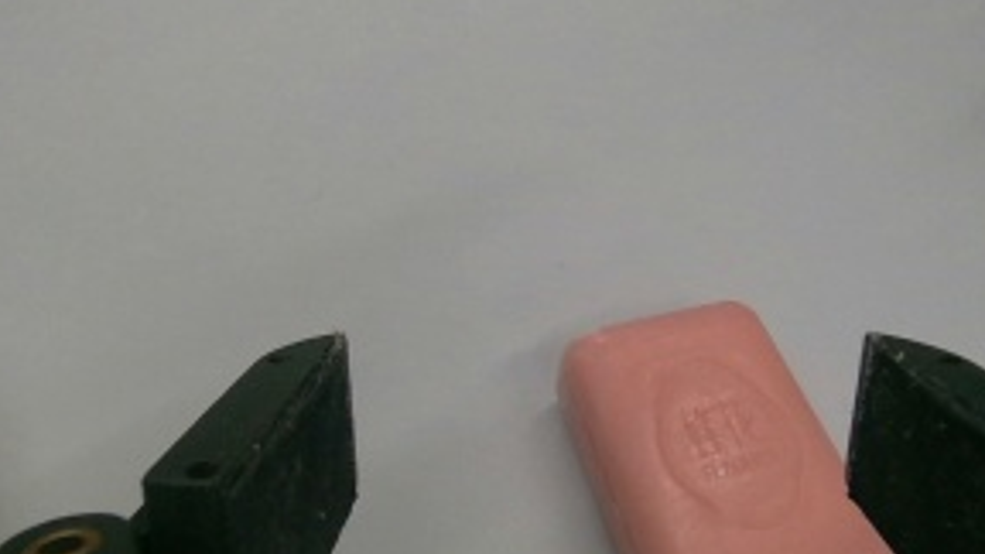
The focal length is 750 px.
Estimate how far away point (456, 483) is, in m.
0.187
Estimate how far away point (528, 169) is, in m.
0.252
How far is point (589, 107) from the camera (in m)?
0.272
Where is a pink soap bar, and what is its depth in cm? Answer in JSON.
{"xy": [750, 552], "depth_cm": 15.3}
